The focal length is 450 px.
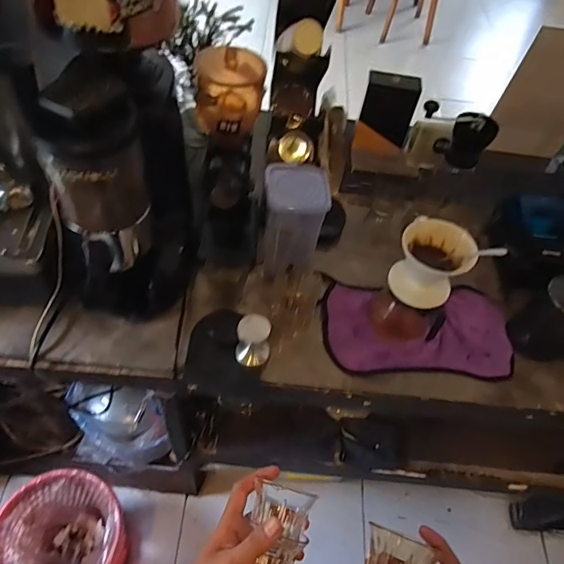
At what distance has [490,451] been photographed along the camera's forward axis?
1127 mm

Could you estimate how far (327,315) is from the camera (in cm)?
84.0

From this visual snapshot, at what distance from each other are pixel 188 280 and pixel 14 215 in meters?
0.295

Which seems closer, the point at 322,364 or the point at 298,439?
the point at 322,364

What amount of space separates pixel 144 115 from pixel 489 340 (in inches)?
27.52

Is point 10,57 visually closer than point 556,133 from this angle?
Yes

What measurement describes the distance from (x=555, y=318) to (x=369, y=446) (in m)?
0.567

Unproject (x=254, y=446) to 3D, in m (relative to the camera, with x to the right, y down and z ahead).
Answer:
(-0.080, 0.460, 1.195)

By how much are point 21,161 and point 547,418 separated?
1.257m

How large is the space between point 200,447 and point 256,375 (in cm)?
47.1

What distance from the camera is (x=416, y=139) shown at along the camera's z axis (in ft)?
3.711

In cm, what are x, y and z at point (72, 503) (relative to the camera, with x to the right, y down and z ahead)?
(-61.4, 65.4, 121.6)

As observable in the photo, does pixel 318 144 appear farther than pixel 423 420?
No

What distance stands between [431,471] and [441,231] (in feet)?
2.292

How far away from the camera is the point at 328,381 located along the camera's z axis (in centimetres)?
75.6

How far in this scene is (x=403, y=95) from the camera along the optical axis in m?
1.078

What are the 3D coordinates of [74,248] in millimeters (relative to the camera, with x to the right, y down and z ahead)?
(-332, -49, 709)

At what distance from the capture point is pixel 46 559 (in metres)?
1.106

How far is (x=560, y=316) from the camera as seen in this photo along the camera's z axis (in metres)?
0.752

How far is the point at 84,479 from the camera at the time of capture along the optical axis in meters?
1.145

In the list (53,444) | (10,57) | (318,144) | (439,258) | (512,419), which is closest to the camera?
(10,57)

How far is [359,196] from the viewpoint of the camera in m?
1.050

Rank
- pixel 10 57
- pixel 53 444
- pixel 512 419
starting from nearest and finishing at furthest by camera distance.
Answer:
pixel 10 57
pixel 512 419
pixel 53 444
